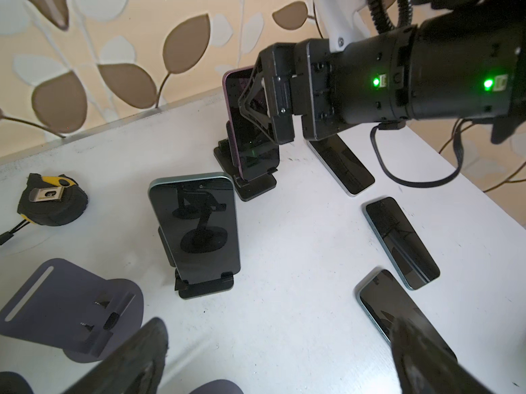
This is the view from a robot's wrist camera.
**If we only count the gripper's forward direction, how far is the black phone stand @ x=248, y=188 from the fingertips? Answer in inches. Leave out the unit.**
11.3

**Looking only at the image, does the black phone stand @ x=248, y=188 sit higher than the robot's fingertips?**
yes

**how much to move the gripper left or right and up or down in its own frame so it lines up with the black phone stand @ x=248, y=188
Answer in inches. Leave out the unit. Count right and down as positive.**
(-2.0, 2.6)

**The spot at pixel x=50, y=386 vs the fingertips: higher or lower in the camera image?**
lower

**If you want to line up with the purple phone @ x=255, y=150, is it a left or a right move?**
left

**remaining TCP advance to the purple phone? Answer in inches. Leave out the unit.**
10.7

